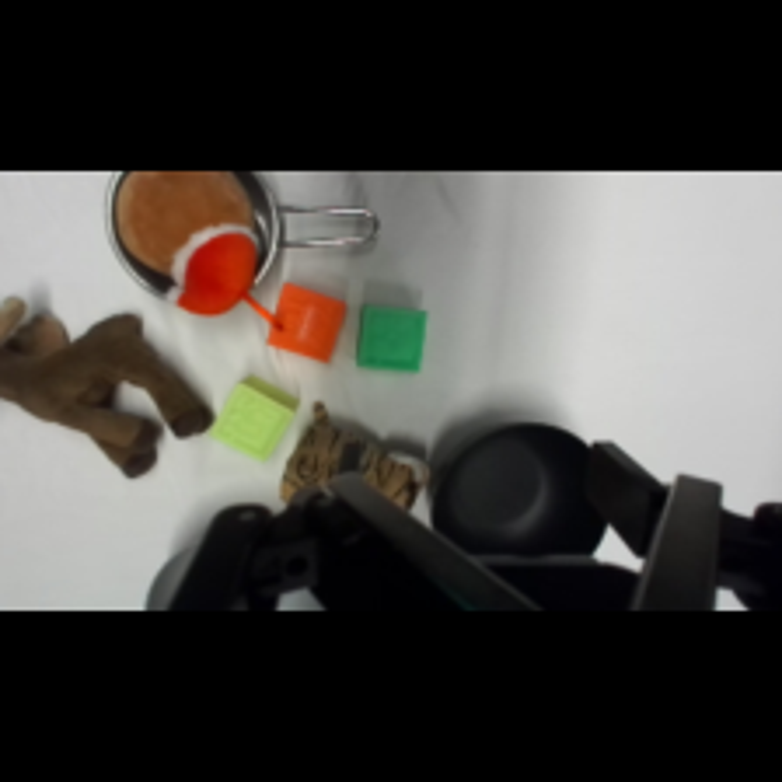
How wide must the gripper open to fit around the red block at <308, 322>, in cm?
The real width of the red block at <308, 322> is roughly 5.2 centimeters.
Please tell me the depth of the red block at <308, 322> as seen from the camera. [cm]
The range from the camera to the red block at <308, 322> is 35.9 centimeters.
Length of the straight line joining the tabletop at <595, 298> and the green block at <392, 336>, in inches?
The distance separating the tabletop at <595, 298> and the green block at <392, 336> is roughly 8.5 inches.
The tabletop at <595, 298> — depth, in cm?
The depth of the tabletop at <595, 298> is 43.0 centimeters.
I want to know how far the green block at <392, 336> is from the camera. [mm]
From the lens, the green block at <392, 336> is about 382 millimeters away.
